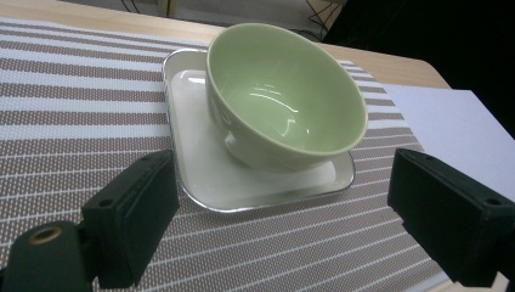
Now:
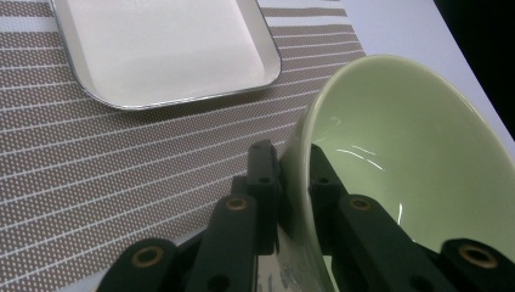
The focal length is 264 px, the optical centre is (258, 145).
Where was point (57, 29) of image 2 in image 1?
[167, 137]
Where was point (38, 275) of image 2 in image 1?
out of view
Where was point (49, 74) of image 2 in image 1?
hidden
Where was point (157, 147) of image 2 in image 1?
[242, 251]
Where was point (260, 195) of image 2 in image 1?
on the gripper
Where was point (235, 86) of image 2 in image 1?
[311, 189]
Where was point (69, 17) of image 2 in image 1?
[177, 127]
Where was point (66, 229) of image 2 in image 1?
out of view
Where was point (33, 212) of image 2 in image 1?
out of view
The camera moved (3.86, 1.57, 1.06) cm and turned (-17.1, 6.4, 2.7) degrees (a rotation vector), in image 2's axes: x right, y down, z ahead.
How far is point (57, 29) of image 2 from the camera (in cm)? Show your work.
Same point in image 1: (167, 137)
Lens distortion: small
With the camera's turn undone = (167, 137) rotated by (17.1, -6.4, -2.7) degrees = (124, 58)
Shift in x = 124 - 57 = 67 px
Pixels from centre = 124 - 258 = -134 px
Depth = (focal length * move right - pixels from centre * move ahead) / shift = (264 * 3.86 - (-134) * 1.06) / 67 = (1019.04 - (-142.04)) / 67 = 1161.08 / 67 = 17.3 cm
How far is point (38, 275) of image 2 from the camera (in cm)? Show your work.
Same point in image 1: out of view, so can't triangulate
Depth: about 13.0 cm
